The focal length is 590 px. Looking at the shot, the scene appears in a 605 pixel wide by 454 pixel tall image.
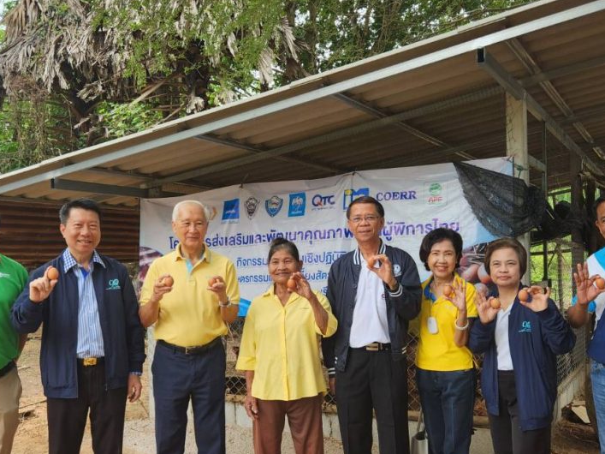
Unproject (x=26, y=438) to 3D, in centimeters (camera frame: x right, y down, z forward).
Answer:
(-271, 207, 567)

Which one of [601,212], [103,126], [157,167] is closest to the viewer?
[601,212]

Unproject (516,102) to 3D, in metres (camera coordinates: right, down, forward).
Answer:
(1.43, -0.83, 3.99)

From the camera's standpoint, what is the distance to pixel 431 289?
129 inches

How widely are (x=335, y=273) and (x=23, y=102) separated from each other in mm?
9978

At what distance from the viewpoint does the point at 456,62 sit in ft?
11.1

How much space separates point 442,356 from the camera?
3.10 m

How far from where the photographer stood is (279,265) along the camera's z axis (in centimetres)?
327

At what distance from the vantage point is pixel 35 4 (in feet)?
35.4

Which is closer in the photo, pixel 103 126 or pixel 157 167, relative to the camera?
pixel 157 167

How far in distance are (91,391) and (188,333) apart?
1.93 ft

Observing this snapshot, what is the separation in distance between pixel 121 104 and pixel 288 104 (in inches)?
268

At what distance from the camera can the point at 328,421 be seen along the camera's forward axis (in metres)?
5.57

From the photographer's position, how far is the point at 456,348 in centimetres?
310

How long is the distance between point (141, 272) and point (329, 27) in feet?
15.6

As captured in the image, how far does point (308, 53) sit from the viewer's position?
9342 millimetres

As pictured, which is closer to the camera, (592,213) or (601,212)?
(601,212)

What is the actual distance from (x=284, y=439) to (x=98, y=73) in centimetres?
729

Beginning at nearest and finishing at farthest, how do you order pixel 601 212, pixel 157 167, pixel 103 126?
pixel 601 212 → pixel 157 167 → pixel 103 126

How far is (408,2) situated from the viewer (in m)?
8.01

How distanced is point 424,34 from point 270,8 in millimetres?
3208

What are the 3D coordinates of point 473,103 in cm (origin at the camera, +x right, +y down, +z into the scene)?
(128, -92, 449)

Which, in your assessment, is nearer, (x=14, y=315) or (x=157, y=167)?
(x=14, y=315)
